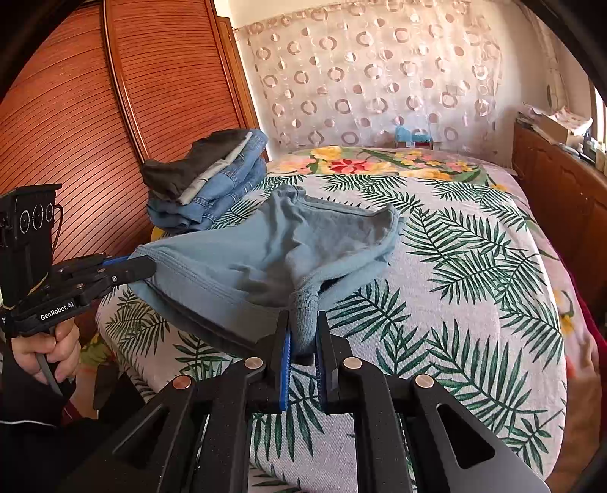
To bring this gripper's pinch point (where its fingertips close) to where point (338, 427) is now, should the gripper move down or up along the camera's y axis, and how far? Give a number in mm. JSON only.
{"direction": "down", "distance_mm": 92}

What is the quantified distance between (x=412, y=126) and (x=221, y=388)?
216.5cm

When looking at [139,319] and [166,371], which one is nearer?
[166,371]

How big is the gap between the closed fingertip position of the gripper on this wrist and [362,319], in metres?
0.11

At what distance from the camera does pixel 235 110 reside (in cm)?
116.6

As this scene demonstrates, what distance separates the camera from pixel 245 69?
1.78 metres

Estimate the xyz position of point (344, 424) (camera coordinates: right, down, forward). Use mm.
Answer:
(35, 127, 153)

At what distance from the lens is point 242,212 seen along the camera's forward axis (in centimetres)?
43.6

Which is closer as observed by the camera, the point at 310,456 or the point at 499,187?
the point at 310,456

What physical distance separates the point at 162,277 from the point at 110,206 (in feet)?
2.70

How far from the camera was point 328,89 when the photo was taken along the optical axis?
1683mm

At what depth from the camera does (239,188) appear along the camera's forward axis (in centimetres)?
47.3

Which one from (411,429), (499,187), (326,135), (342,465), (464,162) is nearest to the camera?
(411,429)

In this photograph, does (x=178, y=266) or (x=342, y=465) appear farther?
(x=178, y=266)

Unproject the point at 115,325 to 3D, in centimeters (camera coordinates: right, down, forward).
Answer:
(-30.7, 10.5, 30.1)

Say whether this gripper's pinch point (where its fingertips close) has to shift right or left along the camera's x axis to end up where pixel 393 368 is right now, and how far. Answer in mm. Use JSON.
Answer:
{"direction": "right", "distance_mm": 78}

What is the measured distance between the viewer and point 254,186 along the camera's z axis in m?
0.52

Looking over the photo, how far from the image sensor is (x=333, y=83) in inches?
63.89

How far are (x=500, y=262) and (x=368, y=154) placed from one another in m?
1.23

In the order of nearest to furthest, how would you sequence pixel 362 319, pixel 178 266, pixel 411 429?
pixel 411 429 → pixel 178 266 → pixel 362 319

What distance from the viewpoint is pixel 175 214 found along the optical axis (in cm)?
40.1

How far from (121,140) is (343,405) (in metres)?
1.06

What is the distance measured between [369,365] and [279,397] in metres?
0.03

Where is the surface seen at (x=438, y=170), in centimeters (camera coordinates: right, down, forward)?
(68.9, -45.6, 98.5)

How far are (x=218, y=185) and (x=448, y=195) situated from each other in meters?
0.42

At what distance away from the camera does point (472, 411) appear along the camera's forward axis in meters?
0.12

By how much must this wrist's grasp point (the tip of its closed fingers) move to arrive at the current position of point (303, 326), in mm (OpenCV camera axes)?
(0, -7, -24)
